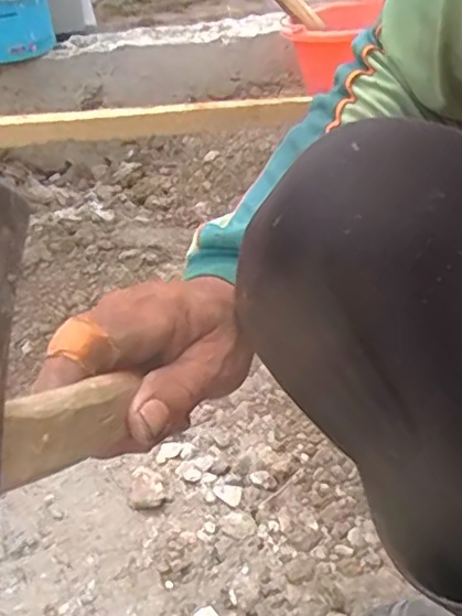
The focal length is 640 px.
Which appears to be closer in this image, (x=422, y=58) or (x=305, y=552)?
(x=422, y=58)

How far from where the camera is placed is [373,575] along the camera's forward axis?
601mm

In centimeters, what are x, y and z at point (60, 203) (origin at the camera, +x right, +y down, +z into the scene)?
(-32.9, -20.1, 122.4)

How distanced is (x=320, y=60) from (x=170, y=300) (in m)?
1.01

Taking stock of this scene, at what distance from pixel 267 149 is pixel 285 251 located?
36.14 inches

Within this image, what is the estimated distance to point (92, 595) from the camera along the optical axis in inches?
23.69

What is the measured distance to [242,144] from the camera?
3.870 feet

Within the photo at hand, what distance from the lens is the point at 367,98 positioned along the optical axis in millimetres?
425

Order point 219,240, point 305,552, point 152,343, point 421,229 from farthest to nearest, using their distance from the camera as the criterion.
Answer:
point 305,552, point 219,240, point 152,343, point 421,229

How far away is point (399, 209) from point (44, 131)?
0.79 m

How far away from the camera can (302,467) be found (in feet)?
2.29

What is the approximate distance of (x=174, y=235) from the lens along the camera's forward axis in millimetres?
1018

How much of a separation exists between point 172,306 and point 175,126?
0.73 meters

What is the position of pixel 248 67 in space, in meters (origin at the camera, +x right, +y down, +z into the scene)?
(0.036, -0.500, 1.339)

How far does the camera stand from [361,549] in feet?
2.04

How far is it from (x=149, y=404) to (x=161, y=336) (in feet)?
0.11

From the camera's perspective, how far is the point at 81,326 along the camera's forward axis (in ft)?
0.91

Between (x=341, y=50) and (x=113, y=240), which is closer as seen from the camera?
(x=113, y=240)

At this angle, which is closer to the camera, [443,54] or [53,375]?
[53,375]

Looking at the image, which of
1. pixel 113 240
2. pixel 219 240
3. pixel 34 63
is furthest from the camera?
pixel 34 63

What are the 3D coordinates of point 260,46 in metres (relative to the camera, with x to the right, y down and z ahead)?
(0.061, -0.542, 1.337)

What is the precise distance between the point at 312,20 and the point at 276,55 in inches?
8.25

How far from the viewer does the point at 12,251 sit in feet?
0.64
